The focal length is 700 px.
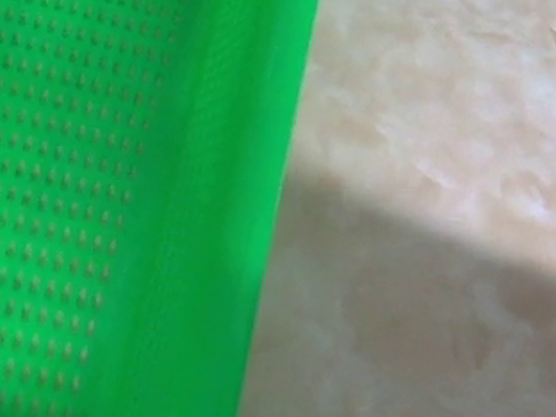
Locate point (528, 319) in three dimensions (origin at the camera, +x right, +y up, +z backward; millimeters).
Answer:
(115, -52, -330)

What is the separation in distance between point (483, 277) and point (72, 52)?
0.21 meters

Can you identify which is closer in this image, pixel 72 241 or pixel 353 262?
pixel 72 241

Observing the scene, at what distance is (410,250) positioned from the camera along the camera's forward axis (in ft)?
1.07

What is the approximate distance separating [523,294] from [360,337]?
3.26 inches

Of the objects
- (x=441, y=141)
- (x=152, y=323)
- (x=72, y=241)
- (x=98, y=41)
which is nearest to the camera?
(x=152, y=323)

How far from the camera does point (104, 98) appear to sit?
1.018ft

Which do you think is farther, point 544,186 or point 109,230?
point 544,186

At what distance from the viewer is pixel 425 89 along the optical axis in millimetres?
358

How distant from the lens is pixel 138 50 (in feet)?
1.06

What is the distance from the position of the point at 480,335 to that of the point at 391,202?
0.07m

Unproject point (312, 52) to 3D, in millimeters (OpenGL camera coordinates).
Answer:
(16, 76, -350)

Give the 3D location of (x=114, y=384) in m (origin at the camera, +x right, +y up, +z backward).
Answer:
(-0.065, -0.070, -0.271)

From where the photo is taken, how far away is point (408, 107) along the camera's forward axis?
352 mm

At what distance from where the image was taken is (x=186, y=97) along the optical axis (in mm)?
320

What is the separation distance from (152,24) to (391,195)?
137mm

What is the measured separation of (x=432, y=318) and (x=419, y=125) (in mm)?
95

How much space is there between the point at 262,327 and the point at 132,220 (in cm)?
7.2

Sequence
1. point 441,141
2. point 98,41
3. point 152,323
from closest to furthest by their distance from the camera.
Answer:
point 152,323, point 98,41, point 441,141

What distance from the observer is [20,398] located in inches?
10.38

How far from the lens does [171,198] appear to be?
29.5cm

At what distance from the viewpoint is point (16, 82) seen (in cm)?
30.3

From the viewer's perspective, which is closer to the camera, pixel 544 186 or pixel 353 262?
pixel 353 262
